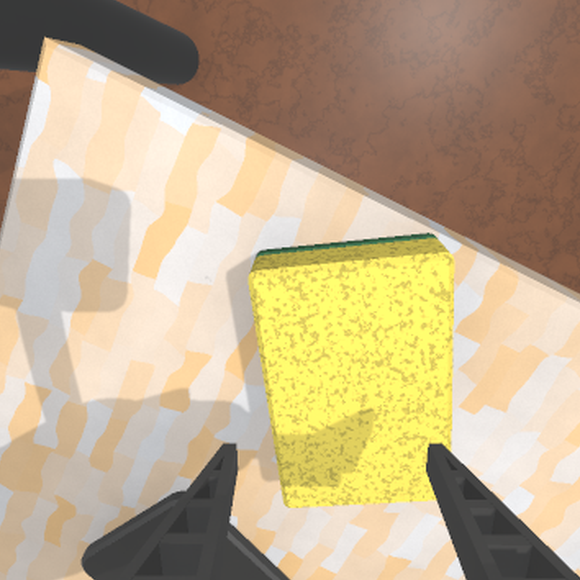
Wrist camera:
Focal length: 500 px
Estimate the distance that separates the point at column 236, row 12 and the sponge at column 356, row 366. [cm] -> 92.2 centimetres
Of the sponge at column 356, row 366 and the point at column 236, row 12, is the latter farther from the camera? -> yes
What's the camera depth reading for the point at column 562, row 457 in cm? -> 20.5 centimetres
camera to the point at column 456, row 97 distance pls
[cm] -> 94.8 centimetres
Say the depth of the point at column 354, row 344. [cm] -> 16.2 centimetres
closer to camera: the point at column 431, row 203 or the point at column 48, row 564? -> the point at column 48, row 564
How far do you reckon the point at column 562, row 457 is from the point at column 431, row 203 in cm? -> 86.7 centimetres
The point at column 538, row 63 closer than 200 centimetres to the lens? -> yes
